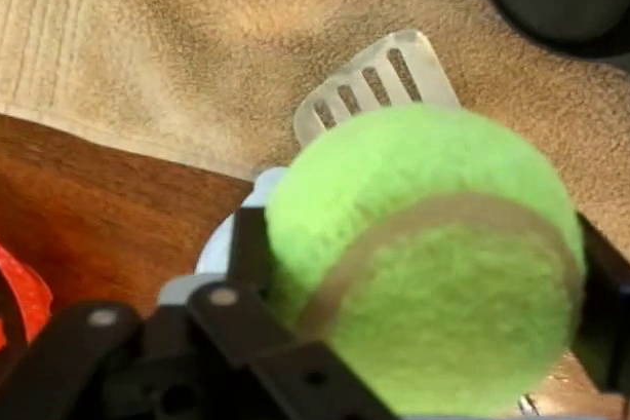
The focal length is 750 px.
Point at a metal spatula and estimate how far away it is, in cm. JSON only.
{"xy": [393, 74], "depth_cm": 31.7}
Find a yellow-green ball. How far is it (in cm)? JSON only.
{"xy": [420, 205], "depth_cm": 13.1}
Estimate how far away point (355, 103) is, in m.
0.325
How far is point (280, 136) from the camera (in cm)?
35.1
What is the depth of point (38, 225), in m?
0.380
